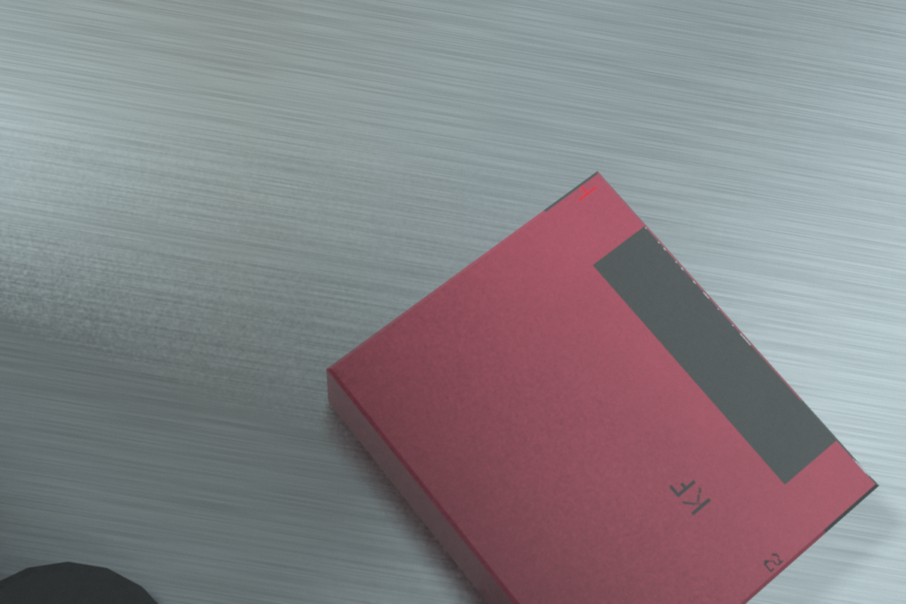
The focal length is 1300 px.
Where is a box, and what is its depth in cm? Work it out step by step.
Pixel: (594, 423)
Edge pixels: (453, 559), (727, 317)
Span in the image = √((727 - 453)² + (559 - 317)²) = 366 px
True span ≈ 7.6 cm
Depth = focal length · true span / span in the image = 1300 · 7.6 / 366 = 27.0 cm
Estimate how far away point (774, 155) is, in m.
0.317
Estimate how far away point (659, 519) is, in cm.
25.8
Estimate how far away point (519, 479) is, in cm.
25.8
